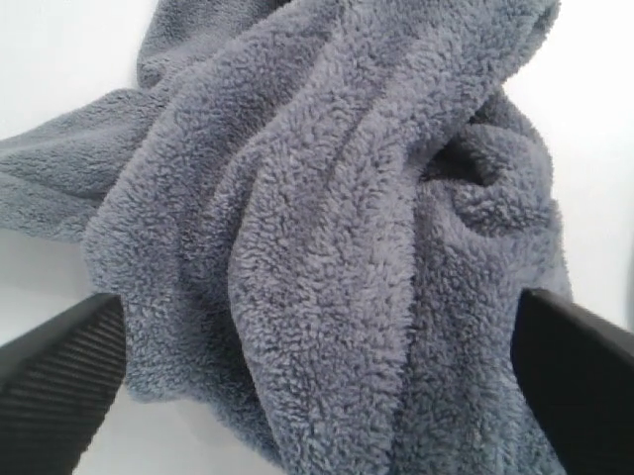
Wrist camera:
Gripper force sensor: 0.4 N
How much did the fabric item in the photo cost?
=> I can't tell what the fabric cost from a photo.
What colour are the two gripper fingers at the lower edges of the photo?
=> The gripper fingers are black.
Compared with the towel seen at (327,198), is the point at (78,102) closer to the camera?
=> no
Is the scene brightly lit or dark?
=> The scene is brightly lit.
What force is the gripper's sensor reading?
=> The gripper's force sensor reads 0.4 N.
